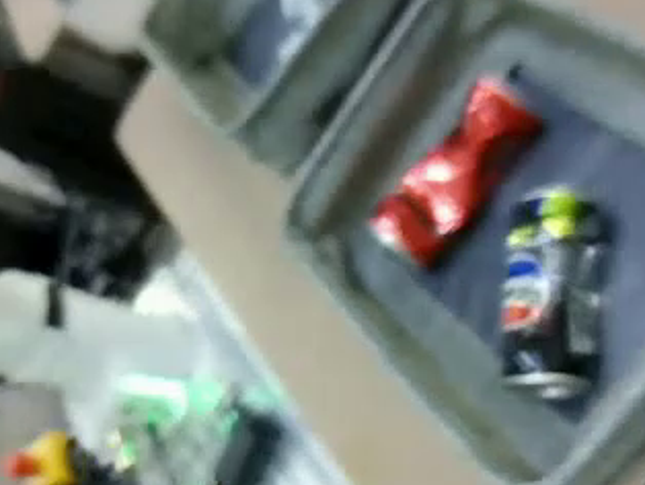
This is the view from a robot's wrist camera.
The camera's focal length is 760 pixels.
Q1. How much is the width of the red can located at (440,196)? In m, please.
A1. About 0.047 m.

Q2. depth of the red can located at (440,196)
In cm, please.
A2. Roughly 47.7 cm.

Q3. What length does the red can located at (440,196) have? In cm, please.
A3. Probably 12.5 cm.

